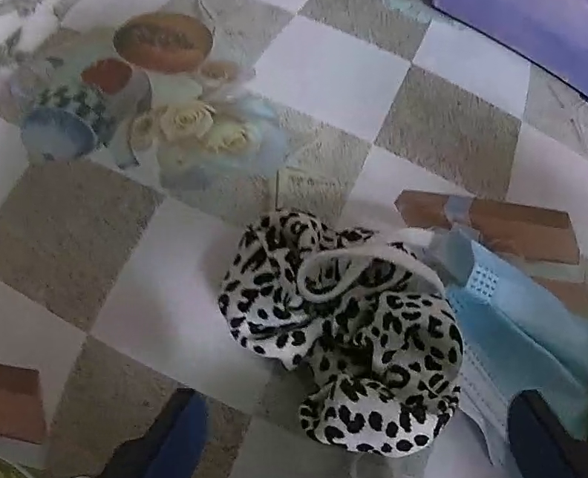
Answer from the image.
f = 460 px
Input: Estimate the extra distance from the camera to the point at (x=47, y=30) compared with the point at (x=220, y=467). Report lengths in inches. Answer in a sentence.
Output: It's 2.5 inches farther away.
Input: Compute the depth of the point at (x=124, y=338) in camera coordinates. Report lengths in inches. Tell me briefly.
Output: 6.1 inches, roughly.
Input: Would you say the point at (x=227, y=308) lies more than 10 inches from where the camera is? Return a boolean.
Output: False
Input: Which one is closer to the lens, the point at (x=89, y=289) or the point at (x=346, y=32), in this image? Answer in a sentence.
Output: The point at (x=89, y=289) is nearer the lens.
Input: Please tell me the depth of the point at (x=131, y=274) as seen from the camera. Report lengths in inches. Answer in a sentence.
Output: Its depth is about 6.5 inches.
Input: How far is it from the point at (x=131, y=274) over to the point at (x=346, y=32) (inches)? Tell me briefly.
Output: Estimated: 6.4 inches.
